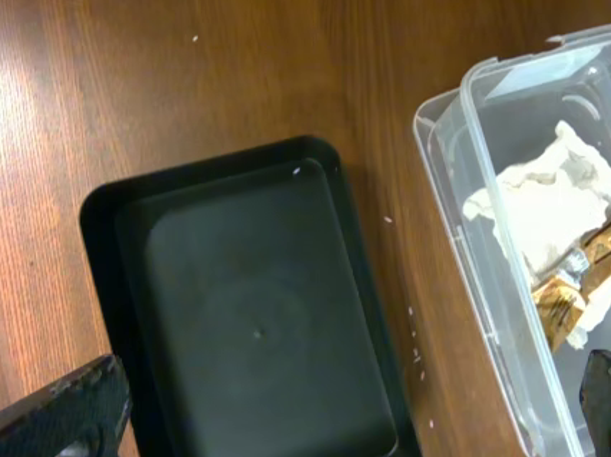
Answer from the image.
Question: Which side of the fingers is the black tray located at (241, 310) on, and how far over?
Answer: left: 9.3 cm

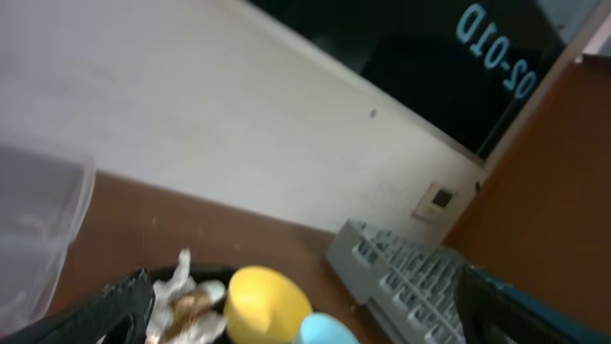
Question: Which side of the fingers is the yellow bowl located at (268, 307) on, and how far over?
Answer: left: 5.4 cm

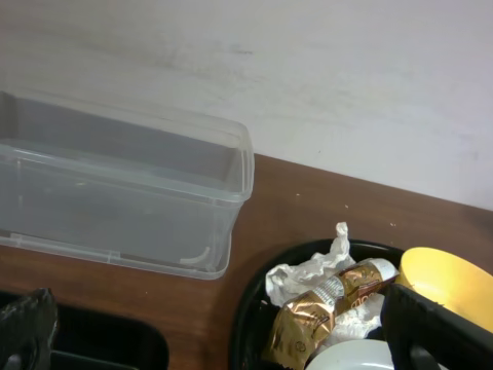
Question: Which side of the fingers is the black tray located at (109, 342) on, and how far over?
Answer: left: 7.9 cm

